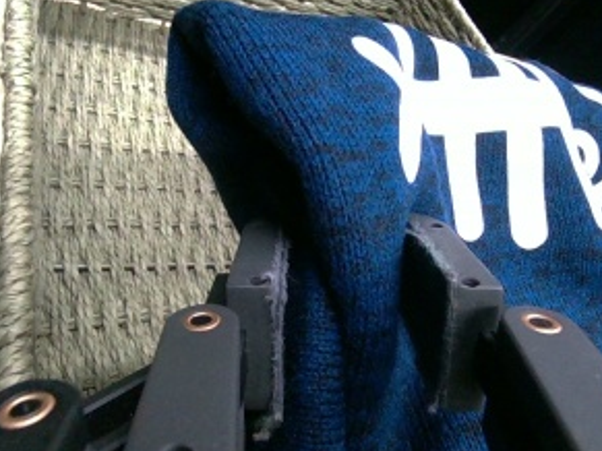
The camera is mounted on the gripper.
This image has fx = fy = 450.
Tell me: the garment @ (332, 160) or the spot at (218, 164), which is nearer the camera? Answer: The garment @ (332, 160).
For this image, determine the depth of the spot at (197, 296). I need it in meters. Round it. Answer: 0.24 meters.
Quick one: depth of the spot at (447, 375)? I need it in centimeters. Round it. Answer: 8 centimeters.
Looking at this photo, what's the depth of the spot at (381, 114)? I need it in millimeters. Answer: 90 millimeters.
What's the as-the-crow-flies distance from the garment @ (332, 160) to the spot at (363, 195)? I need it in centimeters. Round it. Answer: 1 centimeter.
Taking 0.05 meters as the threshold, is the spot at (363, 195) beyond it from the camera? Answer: Yes.
